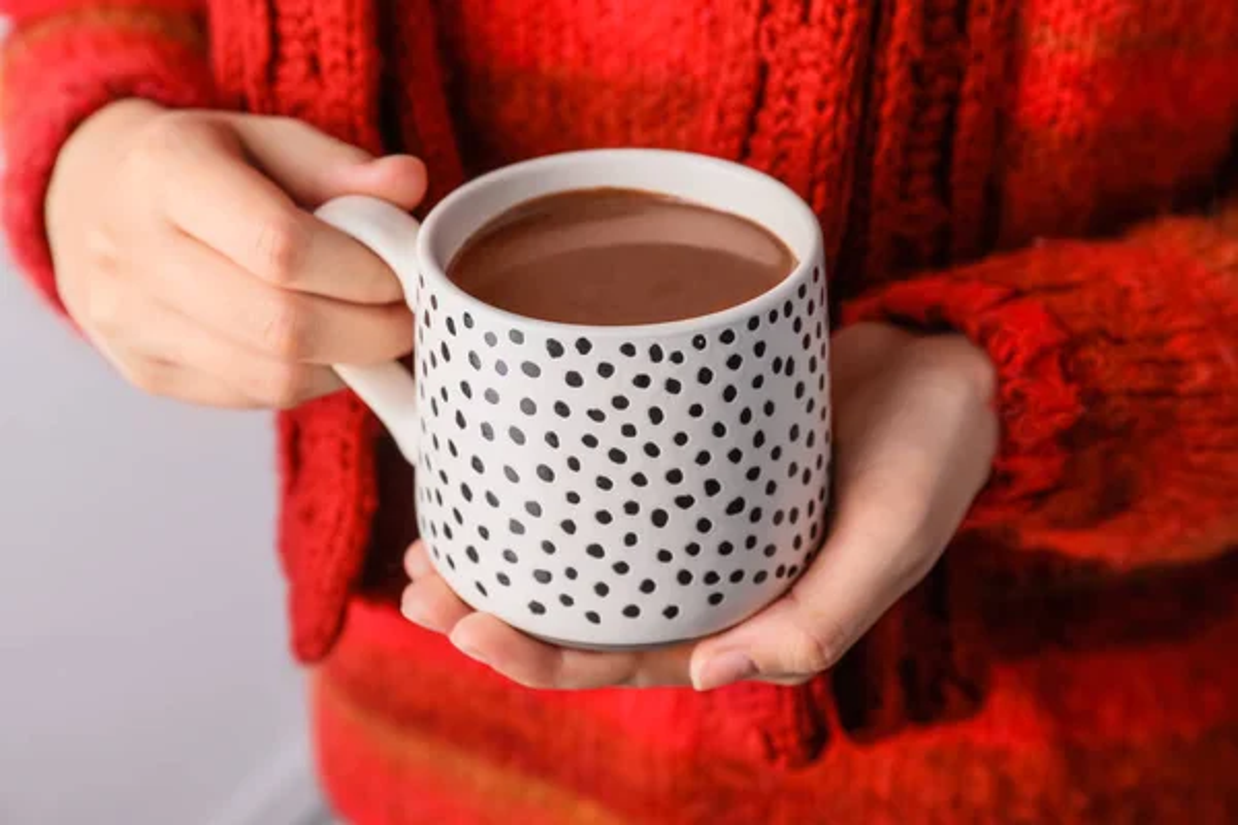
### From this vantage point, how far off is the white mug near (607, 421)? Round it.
The depth is 38 cm.

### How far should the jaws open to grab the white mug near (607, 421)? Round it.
I'd estimate 11 cm.

